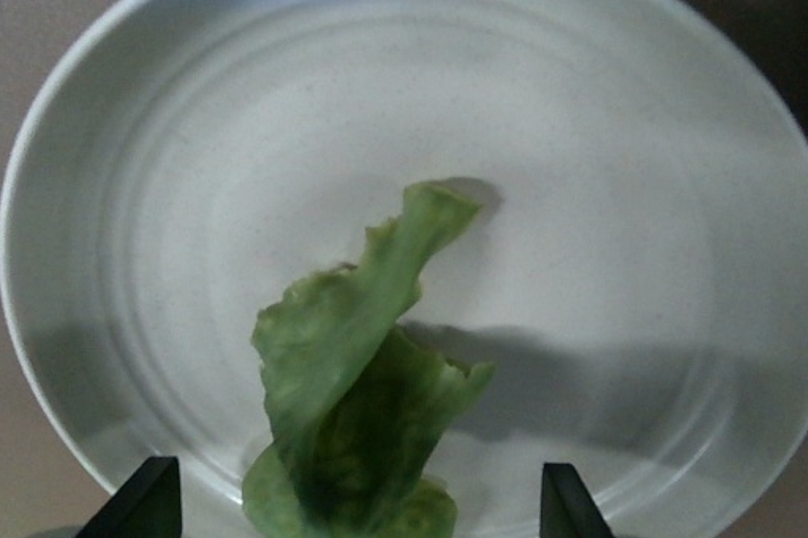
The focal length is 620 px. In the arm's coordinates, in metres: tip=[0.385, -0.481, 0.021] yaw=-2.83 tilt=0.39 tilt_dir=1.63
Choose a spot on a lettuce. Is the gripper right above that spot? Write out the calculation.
Lettuce: pixel (356, 467)
Spot straight below the gripper: (361, 492)
Gap right in the image ≈ 0.002 m
Gap up in the image ≈ 0.019 m
Image right, in the arm's axes = (cos(yaw), sin(yaw)) = (cos(-2.83), sin(-2.83)) = (-0.952, -0.307)
Image up, in the arm's axes = (-sin(yaw), cos(yaw)) = (0.307, -0.952)
Move = gap right · image right + gap up · image up = 0.002 · (-0.952, -0.307) + 0.019 · (0.307, -0.952) = (0.004, -0.019) m
Goal = tip + move = (0.385, -0.481) + (0.004, -0.019) = (0.389, -0.500) m
Length of the move = √(0.004² + (-0.019)²) = 0.019 m
Lined up (within 0.02 m)? 0.019 < 0.02, so yes
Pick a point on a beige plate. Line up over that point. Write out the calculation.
Beige plate: pixel (649, 190)
Spot straight below the gripper: (361, 492)
Gap right in the image ≈ 0.066 m
Gap up in the image ≈ 0.081 m
Image right, in the arm's axes = (cos(yaw), sin(yaw)) = (cos(-2.83), sin(-2.83)) = (-0.952, -0.307)
Image up, in the arm's axes = (-sin(yaw), cos(yaw)) = (0.307, -0.952)
Move = gap right · image right + gap up · image up = 0.066 · (-0.952, -0.307) + 0.081 · (0.307, -0.952) = (-0.038, -0.097) m
Goal = tip + move = (0.385, -0.481) + (-0.038, -0.097) = (0.347, -0.578) m
Length of the move = √((-0.038)² + (-0.097)²) = 0.104 m
Lined up already (within 0.02 m)? 0.104 ≥ 0.02, so no
